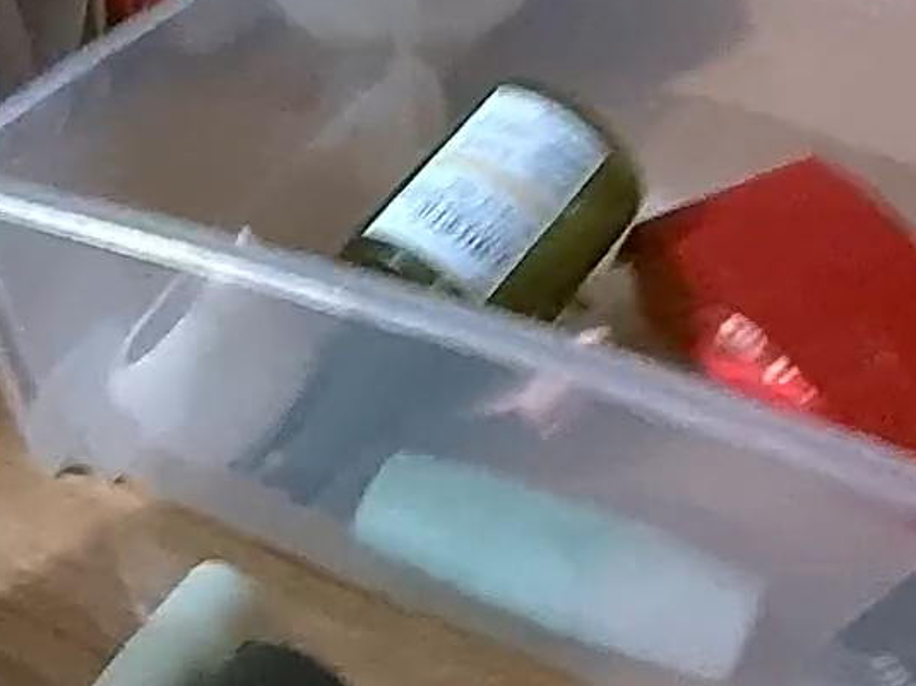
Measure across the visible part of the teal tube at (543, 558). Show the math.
True span ≈ 6.3 cm
Edge pixels: (364, 489), (747, 637)
Span in pixels = √((747 - 364)² + (637 - 489)²) = 411 px
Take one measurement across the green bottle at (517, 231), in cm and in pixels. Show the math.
True span ≈ 3.9 cm
Edge pixels: (430, 152), (579, 288)
Span in pixels = √((579 - 430)² + (288 - 152)²) = 202 px
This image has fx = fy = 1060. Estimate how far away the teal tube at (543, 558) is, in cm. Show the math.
Distance from the camera = focal length · true span / span in pixels = 1060 · 6.3 / 411 = 16.2 cm
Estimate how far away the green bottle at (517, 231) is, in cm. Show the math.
Distance from the camera = focal length · true span / span in pixels = 1060 · 3.9 / 202 = 20.5 cm
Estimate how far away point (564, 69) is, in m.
0.259
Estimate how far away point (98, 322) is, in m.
0.171
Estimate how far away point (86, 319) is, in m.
0.173
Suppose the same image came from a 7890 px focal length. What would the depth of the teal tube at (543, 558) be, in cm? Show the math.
Distance from the camera = focal length · true span / span in pixels = 7890 · 6.3 / 411 = 120.9 cm
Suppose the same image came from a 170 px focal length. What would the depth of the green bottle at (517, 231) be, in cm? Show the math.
Distance from the camera = focal length · true span / span in pixels = 170 · 3.9 / 202 = 3.3 cm
